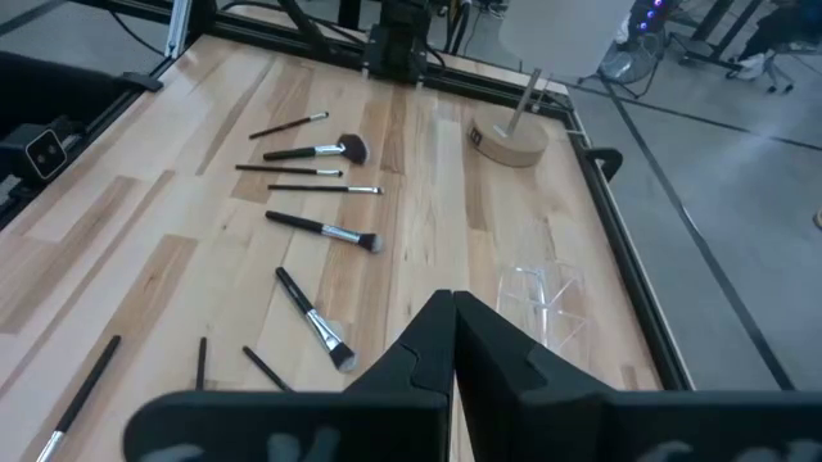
How far do the arm's fingertips sit from the silver ferrule seen at <58, 435>? Give it in centimeters. Number only. 36.6
image from the wrist: is it up or down to get on the makeup brush seen at <341, 353> down
sideways offset the makeup brush seen at <341, 353> vs gripper
Give it in centimeters. Number only. Count right as positive. -7.9
